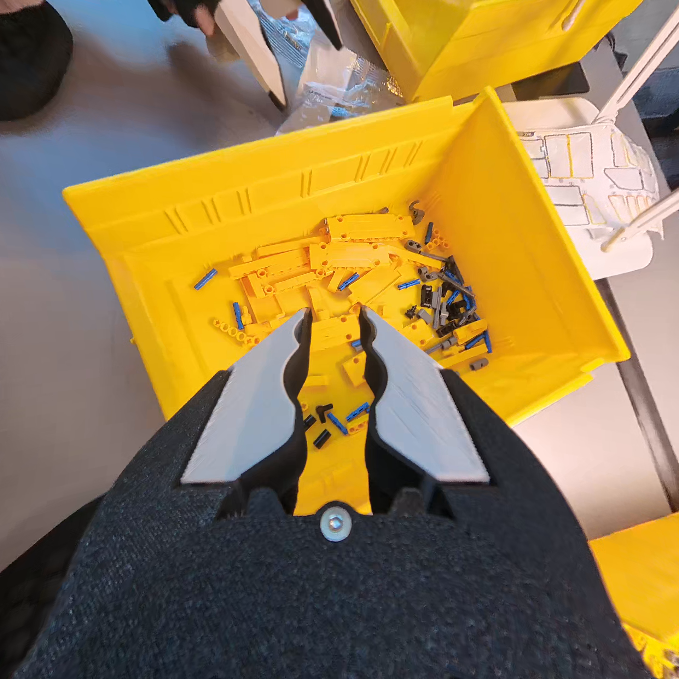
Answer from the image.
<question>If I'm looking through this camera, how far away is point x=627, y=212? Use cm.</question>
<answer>31.2 centimetres</answer>
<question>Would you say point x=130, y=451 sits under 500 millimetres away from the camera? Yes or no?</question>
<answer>yes</answer>
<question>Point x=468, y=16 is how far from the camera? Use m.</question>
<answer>0.218 metres</answer>
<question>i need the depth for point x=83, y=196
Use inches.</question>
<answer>5.8 inches</answer>
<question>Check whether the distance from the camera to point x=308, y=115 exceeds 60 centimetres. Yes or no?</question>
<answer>no</answer>
